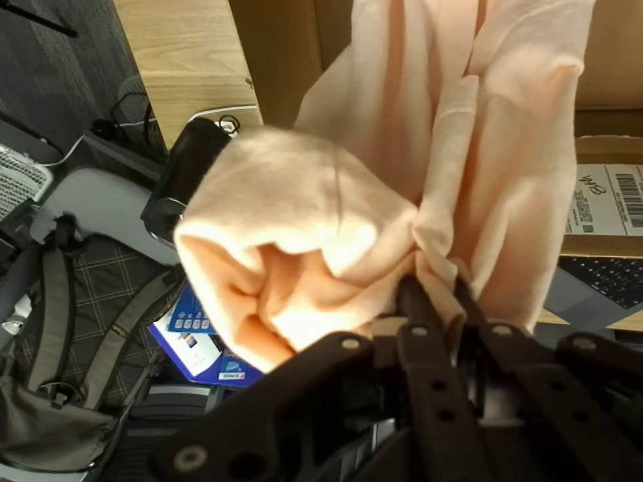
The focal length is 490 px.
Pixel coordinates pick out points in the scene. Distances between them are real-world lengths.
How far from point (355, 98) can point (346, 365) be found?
10.6 cm

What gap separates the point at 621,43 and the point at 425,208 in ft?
1.776

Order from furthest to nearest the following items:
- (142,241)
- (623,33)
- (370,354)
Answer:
(142,241), (623,33), (370,354)

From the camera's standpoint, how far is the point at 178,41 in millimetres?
660

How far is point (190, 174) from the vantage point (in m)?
0.681

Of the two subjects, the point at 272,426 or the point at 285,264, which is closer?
the point at 272,426

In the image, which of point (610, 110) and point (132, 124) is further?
point (132, 124)

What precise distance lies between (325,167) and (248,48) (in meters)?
0.239

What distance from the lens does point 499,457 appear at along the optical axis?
8.5 cm

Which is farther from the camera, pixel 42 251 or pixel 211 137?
pixel 42 251

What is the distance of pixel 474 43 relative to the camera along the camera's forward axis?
0.590 feet

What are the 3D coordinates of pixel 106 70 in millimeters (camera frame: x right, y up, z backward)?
(-683, 542, -1597)

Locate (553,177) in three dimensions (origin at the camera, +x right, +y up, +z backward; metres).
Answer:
(0.080, 0.022, -0.167)

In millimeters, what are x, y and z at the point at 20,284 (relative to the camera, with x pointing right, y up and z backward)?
(-784, -113, -1319)

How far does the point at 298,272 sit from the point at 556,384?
0.085 metres

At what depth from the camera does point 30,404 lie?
1285 mm

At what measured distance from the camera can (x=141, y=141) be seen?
1.764 m

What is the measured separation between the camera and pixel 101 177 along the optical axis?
46.96 inches

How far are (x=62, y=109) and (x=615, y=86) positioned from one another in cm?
172.3

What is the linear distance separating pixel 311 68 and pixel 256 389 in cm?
48.1

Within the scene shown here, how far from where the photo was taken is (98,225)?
4.196 ft

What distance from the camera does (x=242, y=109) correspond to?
71.9 centimetres

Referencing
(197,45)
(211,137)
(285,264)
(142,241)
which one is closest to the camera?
(285,264)
